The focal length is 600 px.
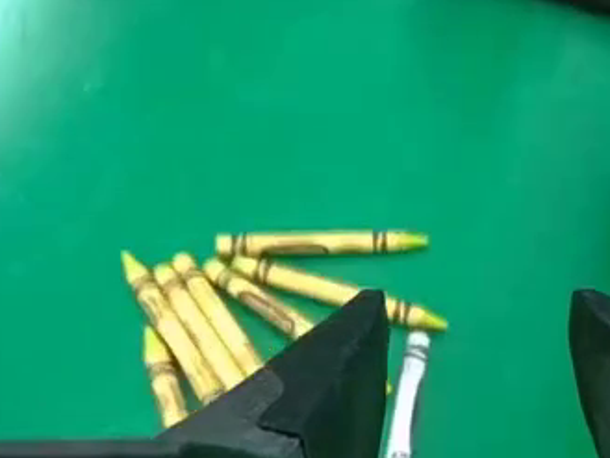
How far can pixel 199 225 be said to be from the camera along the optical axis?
29.6 centimetres

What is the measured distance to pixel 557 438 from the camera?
0.709ft

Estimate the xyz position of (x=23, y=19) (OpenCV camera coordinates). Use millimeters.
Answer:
(-178, -136, 425)

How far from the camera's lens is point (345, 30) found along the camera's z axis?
0.422 meters

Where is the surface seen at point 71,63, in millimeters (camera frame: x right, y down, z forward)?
(-137, -99, 390)

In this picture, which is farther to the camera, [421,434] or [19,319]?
[19,319]

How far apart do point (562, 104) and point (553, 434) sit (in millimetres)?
225

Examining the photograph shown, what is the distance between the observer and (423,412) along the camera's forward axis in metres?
0.225

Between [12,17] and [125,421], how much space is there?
0.308 meters

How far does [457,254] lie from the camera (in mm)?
279

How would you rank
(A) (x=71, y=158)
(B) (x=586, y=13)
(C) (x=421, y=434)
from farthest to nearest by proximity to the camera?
(B) (x=586, y=13), (A) (x=71, y=158), (C) (x=421, y=434)

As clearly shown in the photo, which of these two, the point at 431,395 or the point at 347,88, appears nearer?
the point at 431,395

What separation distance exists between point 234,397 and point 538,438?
0.185 m

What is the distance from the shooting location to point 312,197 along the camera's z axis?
0.309 meters

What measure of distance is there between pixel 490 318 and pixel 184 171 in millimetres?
171

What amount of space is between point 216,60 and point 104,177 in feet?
0.386

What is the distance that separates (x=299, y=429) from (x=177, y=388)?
0.181 metres

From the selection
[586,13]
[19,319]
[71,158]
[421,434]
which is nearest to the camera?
[421,434]

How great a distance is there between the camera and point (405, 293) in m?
0.262

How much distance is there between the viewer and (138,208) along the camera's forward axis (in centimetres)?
30.6

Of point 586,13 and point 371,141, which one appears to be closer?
point 371,141

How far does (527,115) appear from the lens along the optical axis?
35.4cm

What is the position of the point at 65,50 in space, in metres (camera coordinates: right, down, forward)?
(-0.144, -0.110, 0.400)
